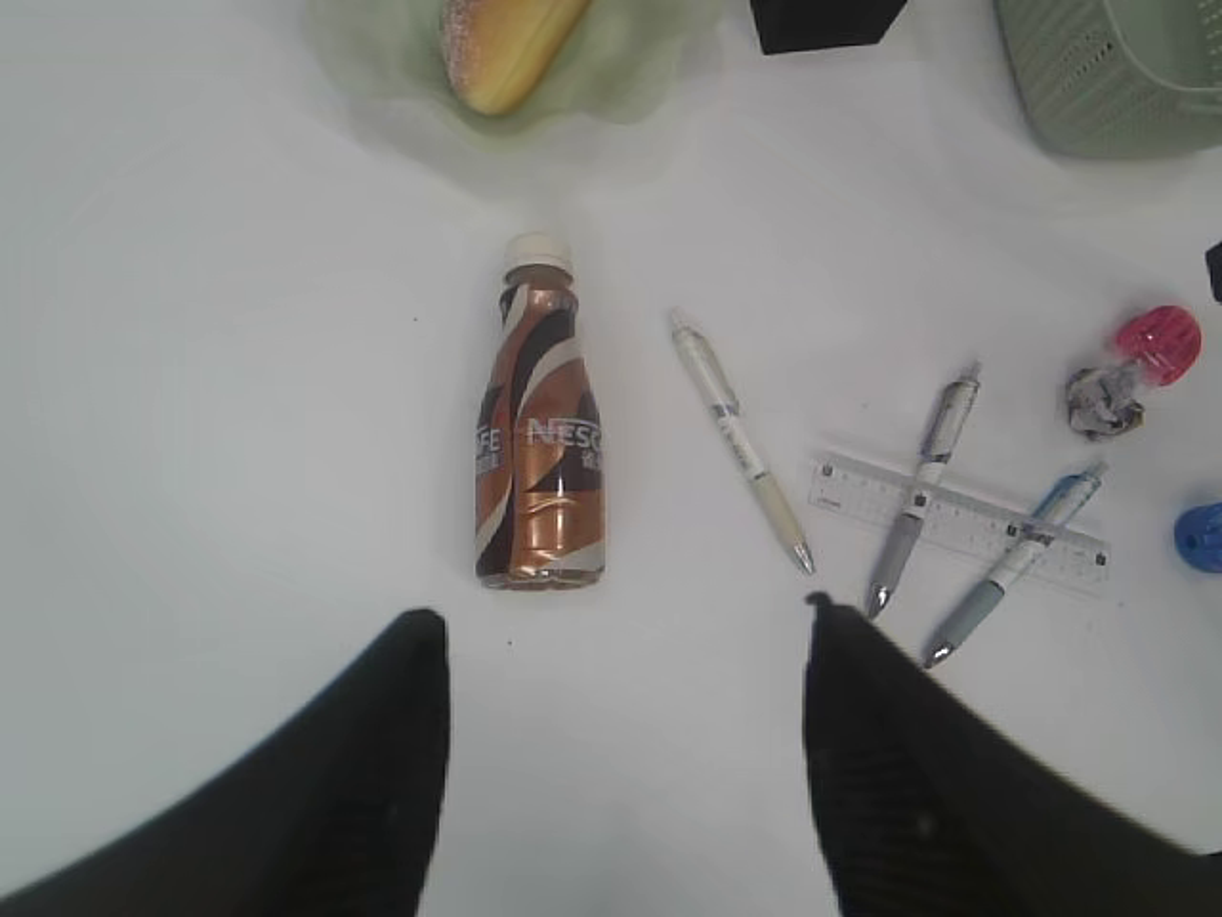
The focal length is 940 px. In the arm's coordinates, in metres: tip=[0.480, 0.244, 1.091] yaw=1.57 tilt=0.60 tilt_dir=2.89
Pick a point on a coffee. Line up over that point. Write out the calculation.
Coffee: at (539, 449)
Where the gripper would land: (498, 642)
Error right in the picture ≈ 0.011 m
Error up in the picture ≈ 0.081 m
Picture right, in the arm's axes = (cos(yaw), sin(yaw)) = (cos(1.57), sin(1.57)) = (0.001, 1.000)
Picture up, in the arm's axes = (-sin(yaw), cos(yaw)) = (-1.000, 0.001)
Move = error right × picture right + error up × picture up = 0.011 × (0.001, 1.000) + 0.081 × (-1.000, 0.001) = (-0.081, 0.011) m
Target = tip + move = (0.480, 0.244) + (-0.081, 0.011) = (0.399, 0.255) m
Length of the move = √((-0.081)² + 0.011²) = 0.082 m
Already lined up (within 0.02 m)? 0.082 ≥ 0.02, so no
